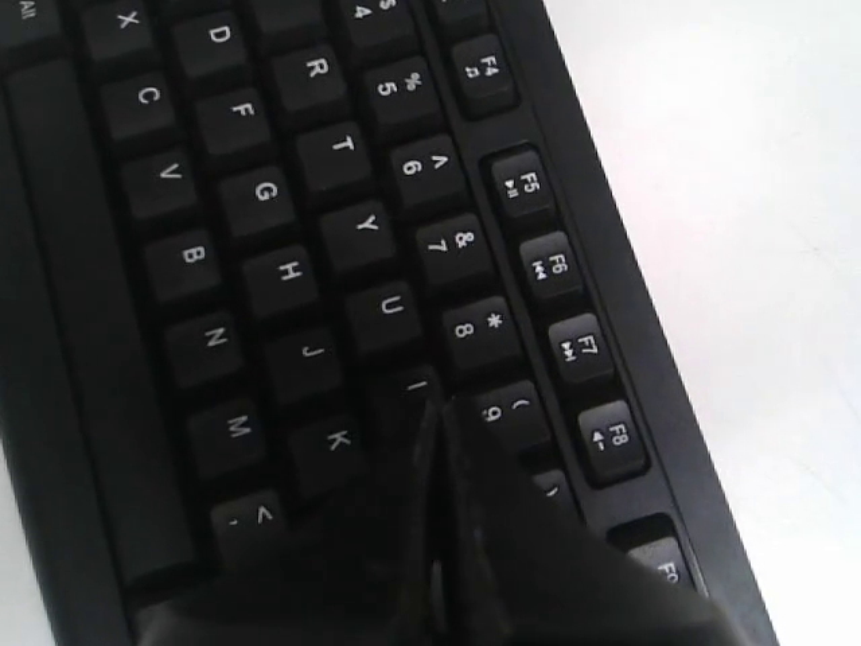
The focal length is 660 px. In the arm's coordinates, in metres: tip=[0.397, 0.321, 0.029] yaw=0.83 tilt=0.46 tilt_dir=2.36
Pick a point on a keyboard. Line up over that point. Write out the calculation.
Keyboard: pixel (297, 218)
Going straight down, the gripper lands at: (433, 466)
Gap right in the picture ~ -0.030 m
Gap up in the picture ~ 0.054 m
Picture right, in the arm's axes = (cos(yaw), sin(yaw)) = (cos(0.83), sin(0.83)) = (0.675, 0.738)
Picture up, in the arm's axes = (-sin(yaw), cos(yaw)) = (-0.738, 0.675)
Move = gap right * picture right + gap up * picture up = -0.030 * (0.675, 0.738) + 0.054 * (-0.738, 0.675) = (-0.060, 0.014) m
Goal = tip + move = (0.397, 0.321) + (-0.060, 0.014) = (0.337, 0.335) m
Length of the move = sqrt((-0.060)**2 + 0.014**2) = 0.062 m
Lined up before the move (within 0.02 m)? 0.062 >= 0.02, so no
